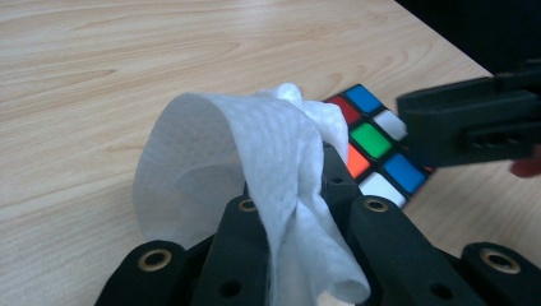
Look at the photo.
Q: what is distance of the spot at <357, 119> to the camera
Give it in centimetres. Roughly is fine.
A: Its depth is about 12cm.
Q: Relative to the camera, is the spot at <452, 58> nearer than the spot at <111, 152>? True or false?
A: False.
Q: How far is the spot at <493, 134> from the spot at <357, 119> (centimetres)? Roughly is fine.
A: roughly 5cm
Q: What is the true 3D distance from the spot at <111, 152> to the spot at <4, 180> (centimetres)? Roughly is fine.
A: Around 4cm, point to point.
